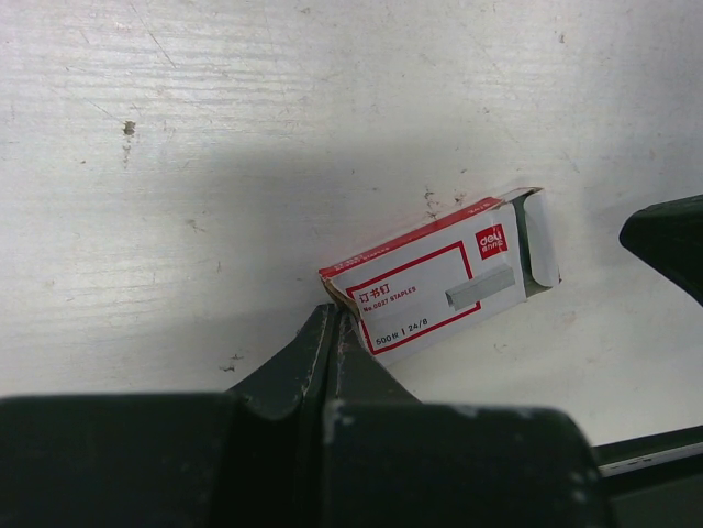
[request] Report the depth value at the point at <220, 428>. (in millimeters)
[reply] Roughly 35 mm
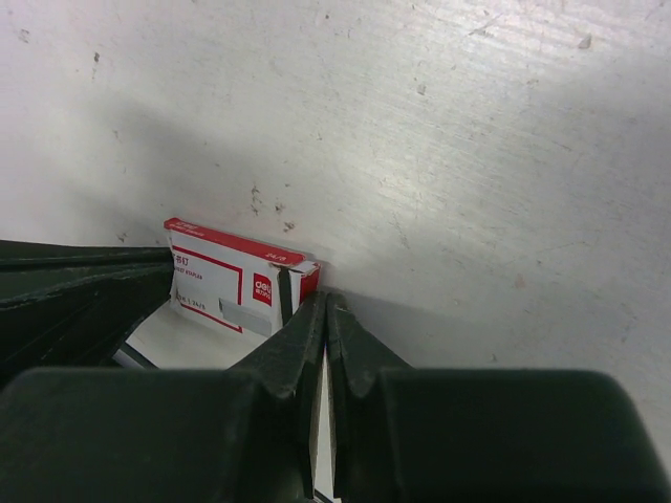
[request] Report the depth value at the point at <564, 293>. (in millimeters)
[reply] Roughly 112 mm
